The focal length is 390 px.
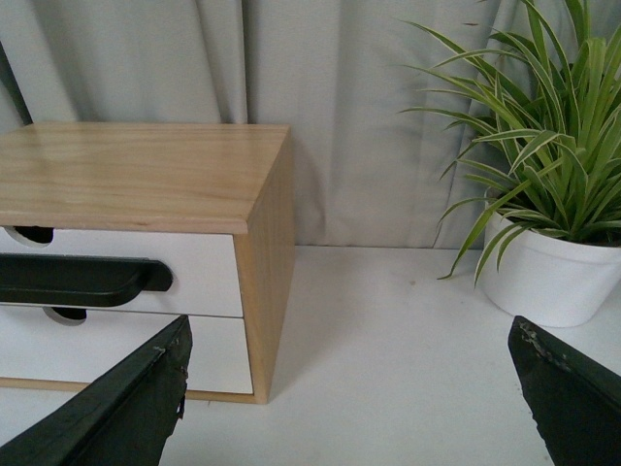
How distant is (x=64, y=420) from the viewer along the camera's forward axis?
6.6cm

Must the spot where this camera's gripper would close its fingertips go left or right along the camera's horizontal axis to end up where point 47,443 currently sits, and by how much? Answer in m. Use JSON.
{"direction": "left", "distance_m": 0.050}

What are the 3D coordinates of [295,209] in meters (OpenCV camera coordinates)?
(-0.024, -0.045, 0.608)

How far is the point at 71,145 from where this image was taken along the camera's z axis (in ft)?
1.45

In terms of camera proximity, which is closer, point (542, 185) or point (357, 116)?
point (542, 185)

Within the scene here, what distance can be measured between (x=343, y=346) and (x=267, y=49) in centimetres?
37.6

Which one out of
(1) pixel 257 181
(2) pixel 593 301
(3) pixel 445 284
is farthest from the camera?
(3) pixel 445 284

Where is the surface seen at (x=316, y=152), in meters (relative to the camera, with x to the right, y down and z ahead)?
(0.008, -0.121, 0.550)

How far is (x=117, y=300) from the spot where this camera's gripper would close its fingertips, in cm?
23.4

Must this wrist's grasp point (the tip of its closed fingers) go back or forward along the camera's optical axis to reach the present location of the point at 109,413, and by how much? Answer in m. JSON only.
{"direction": "back", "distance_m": 0.032}

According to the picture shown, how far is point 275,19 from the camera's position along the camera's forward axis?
1.505 ft

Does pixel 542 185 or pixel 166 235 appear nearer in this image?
pixel 166 235

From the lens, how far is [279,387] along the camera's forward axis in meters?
0.41

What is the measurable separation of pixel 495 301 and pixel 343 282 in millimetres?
209

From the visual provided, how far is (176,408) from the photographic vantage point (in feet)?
0.30

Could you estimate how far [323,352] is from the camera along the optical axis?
0.46 m

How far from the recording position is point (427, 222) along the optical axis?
2.008 feet

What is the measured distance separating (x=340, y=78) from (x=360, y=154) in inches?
4.36

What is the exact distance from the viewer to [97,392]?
0.07 meters

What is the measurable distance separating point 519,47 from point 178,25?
393 mm

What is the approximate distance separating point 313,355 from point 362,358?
0.06 meters

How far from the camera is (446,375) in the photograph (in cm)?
42.6

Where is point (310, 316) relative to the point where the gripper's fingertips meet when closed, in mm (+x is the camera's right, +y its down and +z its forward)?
(-8, 81, 410)

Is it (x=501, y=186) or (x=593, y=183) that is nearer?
(x=593, y=183)

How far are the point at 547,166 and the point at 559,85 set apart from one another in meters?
0.11

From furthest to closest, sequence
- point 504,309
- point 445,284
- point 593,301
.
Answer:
point 445,284, point 504,309, point 593,301

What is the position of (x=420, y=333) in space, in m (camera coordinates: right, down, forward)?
(0.137, 0.120, 0.482)
